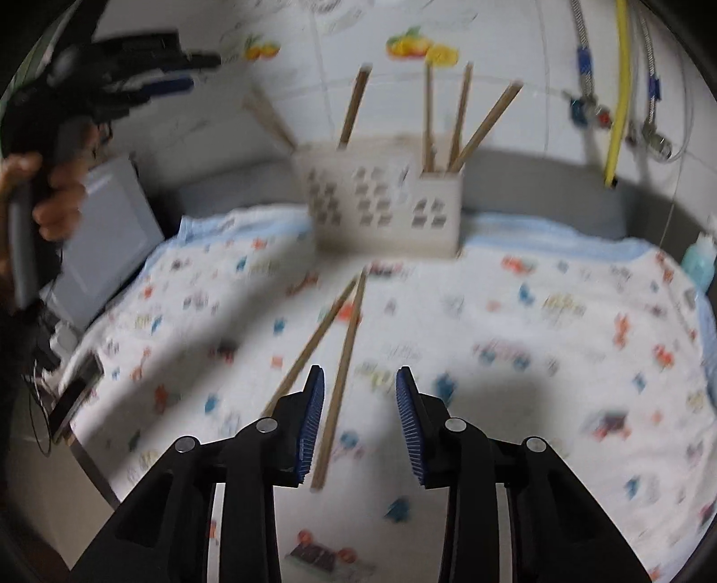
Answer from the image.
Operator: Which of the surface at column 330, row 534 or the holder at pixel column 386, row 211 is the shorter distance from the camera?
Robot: surface at column 330, row 534
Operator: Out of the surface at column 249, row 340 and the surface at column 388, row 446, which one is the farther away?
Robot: surface at column 249, row 340
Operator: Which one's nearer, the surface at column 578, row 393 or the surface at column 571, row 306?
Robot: surface at column 578, row 393
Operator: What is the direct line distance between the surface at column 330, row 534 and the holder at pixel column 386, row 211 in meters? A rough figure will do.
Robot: 0.31
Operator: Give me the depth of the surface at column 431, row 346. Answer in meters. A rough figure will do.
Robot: 0.24
